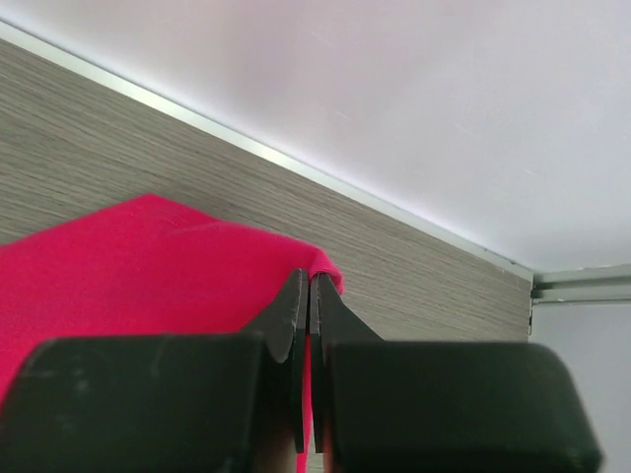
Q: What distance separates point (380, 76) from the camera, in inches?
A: About 8.2in.
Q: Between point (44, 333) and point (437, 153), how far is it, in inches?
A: roughly 10.0in
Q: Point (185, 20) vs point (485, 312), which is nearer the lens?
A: Point (185, 20), I think.
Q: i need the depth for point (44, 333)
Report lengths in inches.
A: The camera is 7.8in from point (44, 333).
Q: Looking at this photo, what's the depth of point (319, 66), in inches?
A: It's about 8.2in away.
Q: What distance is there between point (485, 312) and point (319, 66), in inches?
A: 10.6in
